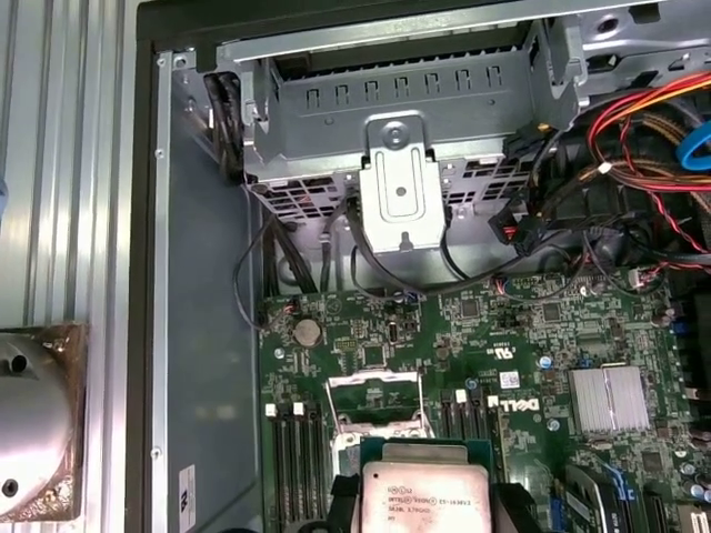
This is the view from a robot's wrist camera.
Give me the range from the camera to the surface at (336, 318). That's 285 mm.
What's the camera's distance to the surface at (287, 486)? The depth is 272 mm.
Say how far the surface at (287, 486) is from the surface at (336, 318). Roughly 109 mm in a straight line.
